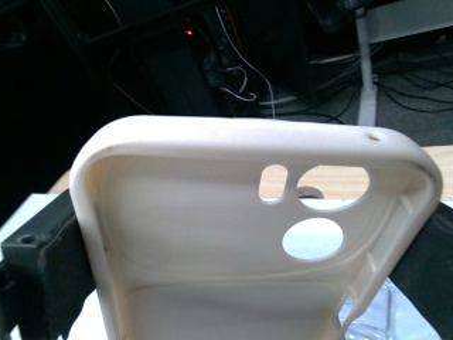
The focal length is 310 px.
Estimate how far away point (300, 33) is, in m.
1.23
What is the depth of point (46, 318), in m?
0.06
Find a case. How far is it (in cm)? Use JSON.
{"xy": [214, 268], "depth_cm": 8.6}
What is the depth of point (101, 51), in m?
1.25
